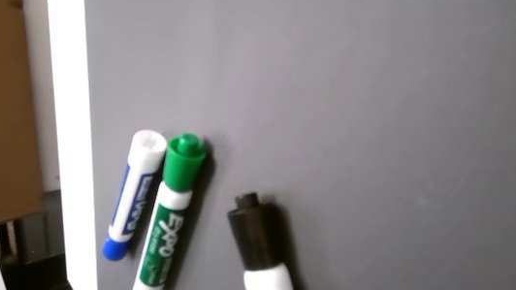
Operator: If the black marker near <263, 252> and the blue marker near <134, 194> swapped places, would the black marker near <263, 252> end up farther from the camera than it is now?
Robot: Yes.
Operator: To set a block down between the black marker near <263, 252> and the green marker near <171, 217> in the image, which side of the green marker near <171, 217> should it go on, left or right?
Robot: Right.
Operator: If the blue marker near <134, 194> were exchanged with the black marker near <263, 252>, would the blue marker near <134, 194> have to travel rightward in the camera's view?
Robot: Yes.
Operator: If the blue marker near <134, 194> were moved to exactly where the black marker near <263, 252> is, would it look bigger in the photo?
Robot: Yes.
